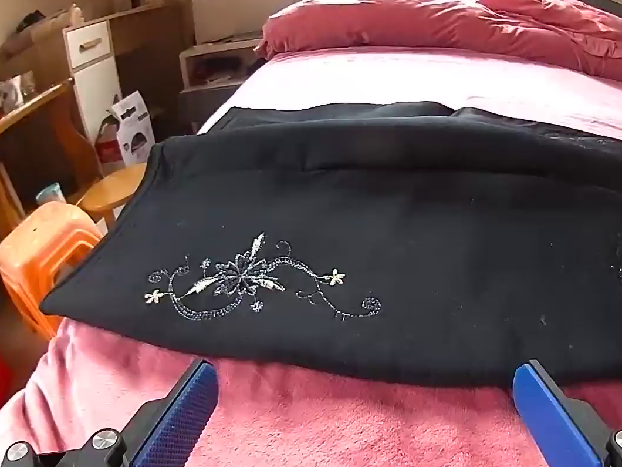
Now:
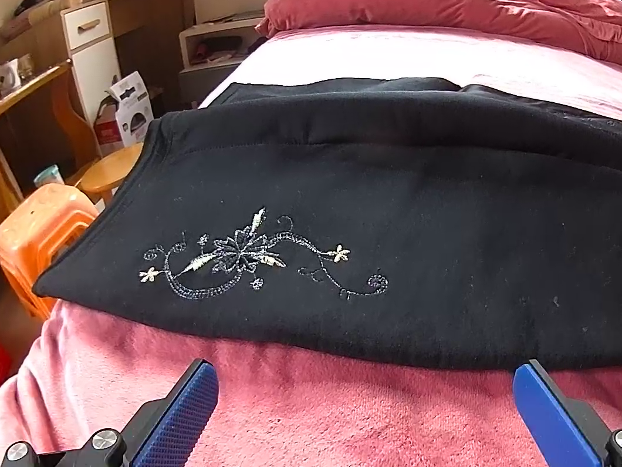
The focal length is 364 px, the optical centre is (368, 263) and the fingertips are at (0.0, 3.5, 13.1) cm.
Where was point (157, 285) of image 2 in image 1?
[162, 306]
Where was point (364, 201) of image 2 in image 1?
[359, 226]
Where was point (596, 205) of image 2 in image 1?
[585, 224]
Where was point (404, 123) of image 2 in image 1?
[397, 149]
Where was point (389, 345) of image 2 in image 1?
[381, 364]
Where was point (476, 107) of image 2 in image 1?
[467, 132]
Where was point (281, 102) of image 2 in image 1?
[278, 129]
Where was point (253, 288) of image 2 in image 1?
[254, 310]
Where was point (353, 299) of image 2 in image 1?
[348, 321]
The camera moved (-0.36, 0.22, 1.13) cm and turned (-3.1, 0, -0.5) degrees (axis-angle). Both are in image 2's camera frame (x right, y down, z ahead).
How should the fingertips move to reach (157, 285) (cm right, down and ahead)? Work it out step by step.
Match in image 1: (162, 306)
Lens distortion: too large to triangulate
Estimated depth ≈ 19.5 cm
Right of the camera ≈ -12.9 cm
Down from the camera ≈ 1.3 cm
From the fingertips = (right, down, depth) - fingertips = (-12.9, 1.3, 19.5) - (0.0, 3.5, 13.1) = (-12.9, -2.2, 6.4) cm
Between the fingers? no
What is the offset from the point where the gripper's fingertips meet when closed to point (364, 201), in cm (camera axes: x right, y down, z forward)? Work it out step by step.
Match in image 1: (359, 226)
Lens distortion: small
Corrected for the turn = (359, 226) rotated by (3.1, 0, 0.5) degrees = (359, 206)
Parallax in x = 359 - 364 = -5 px, too small to triangulate
Estimated depth ≈ 25.0 cm
Right of the camera = (x - centre x) · depth / focal length = (364 - 368) · 25.0 / 364 = -0.3 cm
Down from the camera = (y - centre y) · depth / focal length = (201 - 263) · 25.0 / 364 = -4.3 cm
From the fingertips = (right, down, depth) - fingertips = (-0.3, -4.3, 25.0) - (0.0, 3.5, 13.1) = (-0.3, -7.8, 11.9) cm
Between the fingers? no
